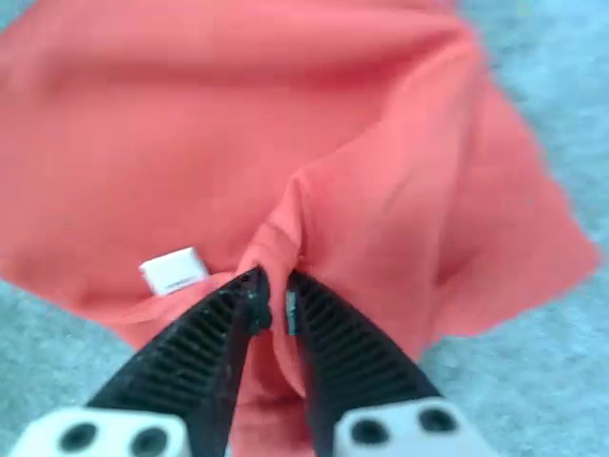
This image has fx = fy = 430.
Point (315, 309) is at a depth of 12 centimeters.
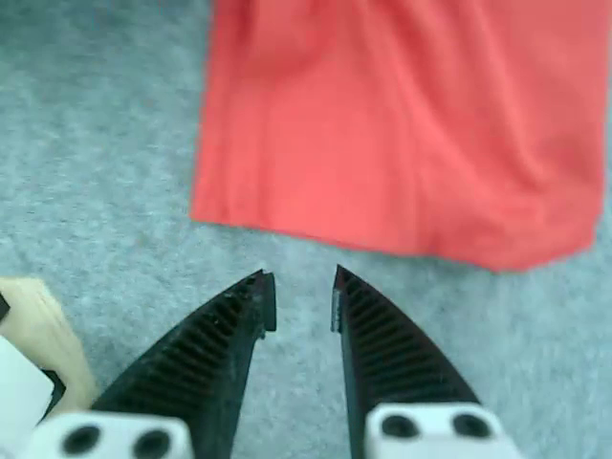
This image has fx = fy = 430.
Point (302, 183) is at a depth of 21 centimeters.
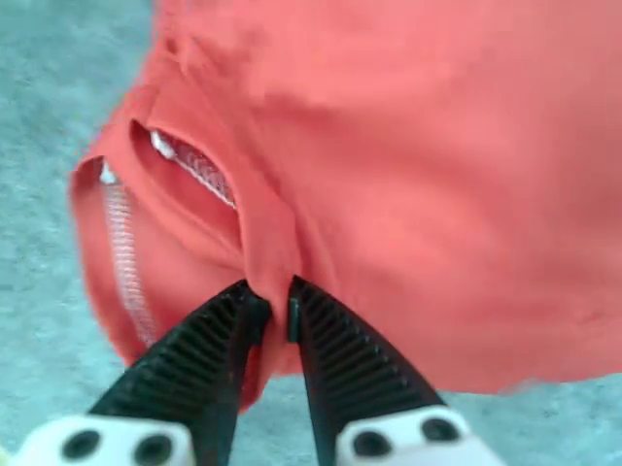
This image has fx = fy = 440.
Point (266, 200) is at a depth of 14 centimeters.
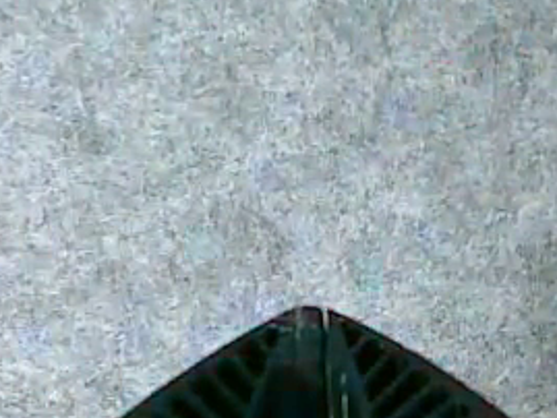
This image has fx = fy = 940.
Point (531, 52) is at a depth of 22 centimeters.
